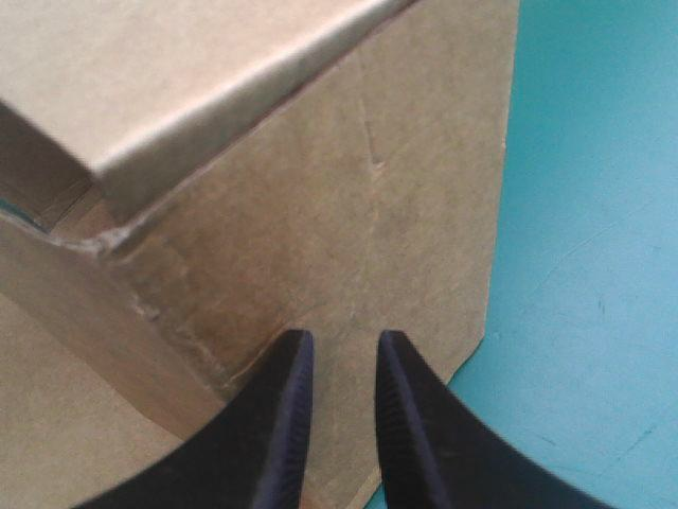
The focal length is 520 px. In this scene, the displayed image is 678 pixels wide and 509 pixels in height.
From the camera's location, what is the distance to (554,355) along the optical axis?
232 millimetres

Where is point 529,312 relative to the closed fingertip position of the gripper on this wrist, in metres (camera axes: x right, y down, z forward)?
(0.087, 0.006, 0.121)

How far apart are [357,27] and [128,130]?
0.142ft

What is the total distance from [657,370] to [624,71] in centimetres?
16.2

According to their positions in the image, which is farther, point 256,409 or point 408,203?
point 408,203

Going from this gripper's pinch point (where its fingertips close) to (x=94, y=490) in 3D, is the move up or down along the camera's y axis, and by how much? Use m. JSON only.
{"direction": "down", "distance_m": 0.102}

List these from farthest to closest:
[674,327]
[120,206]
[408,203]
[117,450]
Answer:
[117,450], [674,327], [408,203], [120,206]

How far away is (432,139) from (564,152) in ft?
0.586

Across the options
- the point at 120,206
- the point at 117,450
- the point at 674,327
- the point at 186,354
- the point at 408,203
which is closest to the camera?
the point at 120,206

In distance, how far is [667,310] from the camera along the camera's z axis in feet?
0.751

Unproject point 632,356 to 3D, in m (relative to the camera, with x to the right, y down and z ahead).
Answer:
(0.125, 0.054, 0.224)

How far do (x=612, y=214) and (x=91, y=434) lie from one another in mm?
287

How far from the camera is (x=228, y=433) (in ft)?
0.252

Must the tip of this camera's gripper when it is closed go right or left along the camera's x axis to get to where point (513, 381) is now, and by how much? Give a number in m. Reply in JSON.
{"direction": "right", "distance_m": 0.076}

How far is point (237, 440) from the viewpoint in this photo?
0.075 meters

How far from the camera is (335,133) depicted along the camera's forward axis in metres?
0.099

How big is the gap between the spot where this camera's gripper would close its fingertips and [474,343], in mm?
130

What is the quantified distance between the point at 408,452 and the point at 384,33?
0.236 ft

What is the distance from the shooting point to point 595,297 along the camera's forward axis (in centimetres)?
23.9

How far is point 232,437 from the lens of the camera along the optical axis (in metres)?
0.076

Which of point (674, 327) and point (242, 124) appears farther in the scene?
point (674, 327)

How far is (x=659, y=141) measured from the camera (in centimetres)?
26.5

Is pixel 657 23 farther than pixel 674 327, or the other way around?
pixel 657 23

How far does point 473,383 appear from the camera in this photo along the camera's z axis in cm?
23.7

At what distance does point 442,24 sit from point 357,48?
0.025m

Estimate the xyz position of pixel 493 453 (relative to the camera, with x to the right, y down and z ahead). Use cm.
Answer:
(2.1, 3.1, 7.3)

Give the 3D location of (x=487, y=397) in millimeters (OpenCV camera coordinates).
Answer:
(66, 74, 232)
